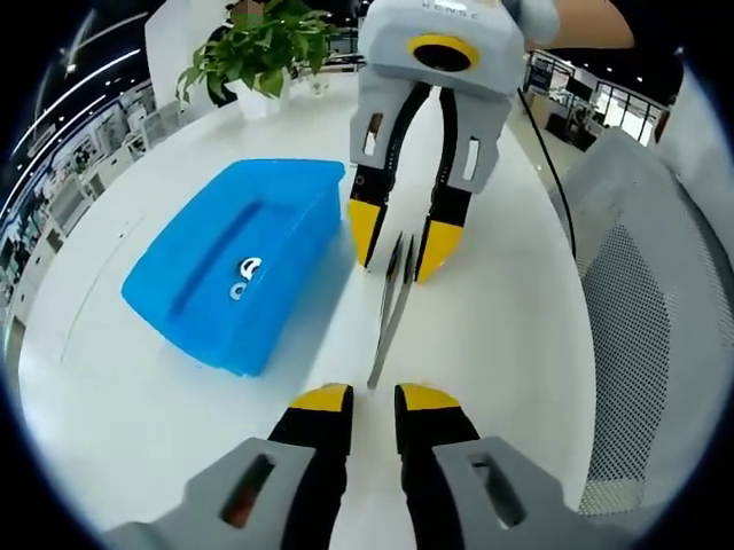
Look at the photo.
1. How far does the tweezers near (392, 300) lie from the point of view of this shot? (Unit: cm) Roughly is fine.
16 centimetres.
2. what is distance between the spot at (177, 352) and the spot at (445, 325)
(Unit: cm) Roughly is fine.
20 centimetres.
3. Calculate the distance from the tweezers near (392, 300) to the spot at (388, 215). (Unit: cm) Roughly is fine.
9 centimetres.
4. What's the distance from my viewpoint to the spot at (391, 461)? (Unit: cm) Roughly is fine.
10 centimetres.
